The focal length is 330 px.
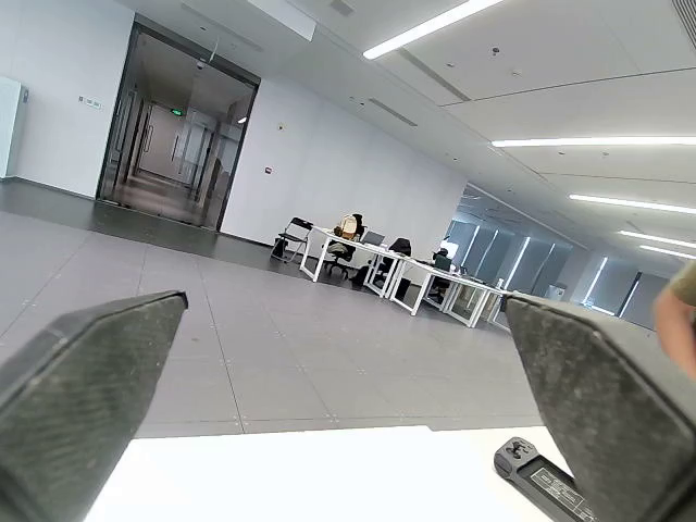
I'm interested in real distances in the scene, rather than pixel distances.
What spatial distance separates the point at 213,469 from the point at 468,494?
30.8 cm

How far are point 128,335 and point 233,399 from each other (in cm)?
157.6

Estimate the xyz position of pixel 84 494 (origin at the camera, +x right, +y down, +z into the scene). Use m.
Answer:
(-0.050, 0.041, 0.062)

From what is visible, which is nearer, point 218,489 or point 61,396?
point 61,396

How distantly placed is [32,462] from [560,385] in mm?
99

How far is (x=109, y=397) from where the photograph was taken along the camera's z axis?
0.07 meters

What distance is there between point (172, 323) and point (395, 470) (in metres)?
0.41

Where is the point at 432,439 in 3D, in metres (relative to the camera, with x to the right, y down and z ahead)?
(0.131, 0.245, 0.505)

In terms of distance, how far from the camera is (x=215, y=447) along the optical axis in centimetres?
35.5

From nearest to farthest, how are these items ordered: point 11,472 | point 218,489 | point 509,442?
point 11,472
point 218,489
point 509,442

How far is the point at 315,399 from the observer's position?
1.69m

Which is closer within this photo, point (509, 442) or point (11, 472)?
point (11, 472)

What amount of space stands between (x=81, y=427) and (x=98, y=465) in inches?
0.41

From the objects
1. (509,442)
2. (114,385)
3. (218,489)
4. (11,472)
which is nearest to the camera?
(11,472)

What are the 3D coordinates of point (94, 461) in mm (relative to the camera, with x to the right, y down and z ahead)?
(-49, 36, 64)

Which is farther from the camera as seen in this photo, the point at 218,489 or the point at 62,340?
the point at 218,489

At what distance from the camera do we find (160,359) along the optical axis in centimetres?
8.6

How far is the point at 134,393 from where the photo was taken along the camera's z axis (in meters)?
0.07

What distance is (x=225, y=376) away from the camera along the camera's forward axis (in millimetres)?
1625

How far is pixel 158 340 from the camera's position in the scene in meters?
0.08

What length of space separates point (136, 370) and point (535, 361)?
94mm

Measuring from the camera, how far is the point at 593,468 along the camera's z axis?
0.07 m

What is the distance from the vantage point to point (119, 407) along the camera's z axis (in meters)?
0.07
